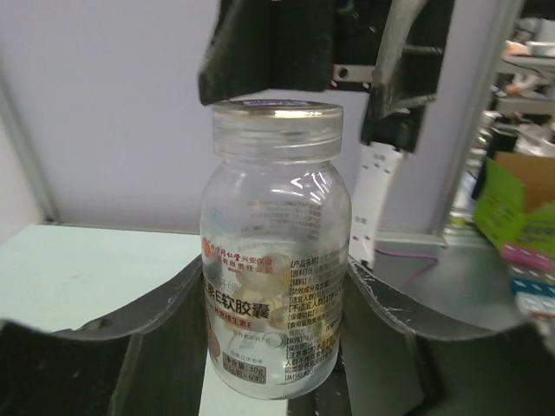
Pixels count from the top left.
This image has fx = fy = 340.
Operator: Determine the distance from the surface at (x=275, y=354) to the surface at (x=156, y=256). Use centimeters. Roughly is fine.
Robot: 72 cm.
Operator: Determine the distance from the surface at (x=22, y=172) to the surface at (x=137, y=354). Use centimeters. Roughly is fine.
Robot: 98 cm.
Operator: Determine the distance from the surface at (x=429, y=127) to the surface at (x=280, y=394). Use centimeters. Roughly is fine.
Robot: 74 cm.
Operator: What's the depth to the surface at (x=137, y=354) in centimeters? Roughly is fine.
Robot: 7 cm.
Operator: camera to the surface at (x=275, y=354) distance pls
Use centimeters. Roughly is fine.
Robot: 12 cm.
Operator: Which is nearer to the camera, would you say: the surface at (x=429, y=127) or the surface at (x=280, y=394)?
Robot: The surface at (x=280, y=394).
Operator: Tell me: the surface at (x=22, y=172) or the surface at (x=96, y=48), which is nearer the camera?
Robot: The surface at (x=96, y=48).
